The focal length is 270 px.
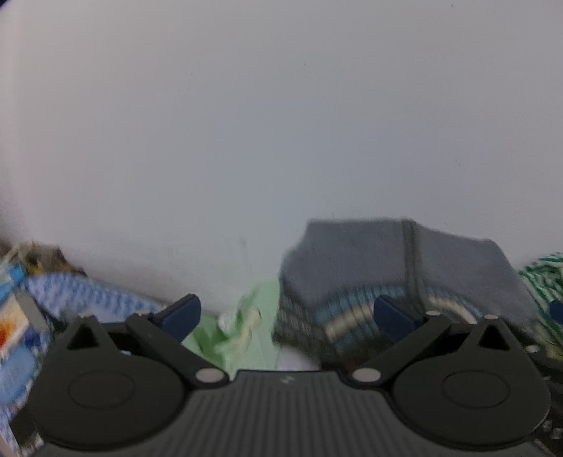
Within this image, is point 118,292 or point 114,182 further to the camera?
point 118,292

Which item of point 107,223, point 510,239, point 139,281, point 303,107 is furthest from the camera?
point 139,281

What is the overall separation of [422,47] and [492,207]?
0.228 m

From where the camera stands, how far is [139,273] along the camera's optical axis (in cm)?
46.5

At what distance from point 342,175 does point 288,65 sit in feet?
0.454

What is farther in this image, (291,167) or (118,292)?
(118,292)

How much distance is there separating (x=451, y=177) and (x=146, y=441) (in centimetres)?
34.8

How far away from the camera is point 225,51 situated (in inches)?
9.37

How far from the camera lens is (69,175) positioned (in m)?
0.367

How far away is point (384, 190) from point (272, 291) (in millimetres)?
210

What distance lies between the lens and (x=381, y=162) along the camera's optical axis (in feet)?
0.921

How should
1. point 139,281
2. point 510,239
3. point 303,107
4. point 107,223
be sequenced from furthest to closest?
point 139,281 > point 107,223 > point 510,239 > point 303,107

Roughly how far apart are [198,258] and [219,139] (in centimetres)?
19.8

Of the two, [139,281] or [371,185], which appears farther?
[139,281]

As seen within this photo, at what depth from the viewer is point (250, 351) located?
0.985 ft

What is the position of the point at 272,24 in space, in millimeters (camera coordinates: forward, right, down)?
(215, -12, -210)

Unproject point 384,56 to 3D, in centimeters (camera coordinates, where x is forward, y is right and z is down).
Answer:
(21.6, 10.3, -17.6)

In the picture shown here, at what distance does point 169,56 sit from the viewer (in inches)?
9.66

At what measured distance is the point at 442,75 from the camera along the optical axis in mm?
210

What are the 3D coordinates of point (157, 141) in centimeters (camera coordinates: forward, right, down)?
(31.0, -16.2, -11.4)

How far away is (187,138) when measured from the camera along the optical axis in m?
0.303

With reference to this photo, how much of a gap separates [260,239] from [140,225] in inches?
8.07

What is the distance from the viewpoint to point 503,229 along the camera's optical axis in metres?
0.291
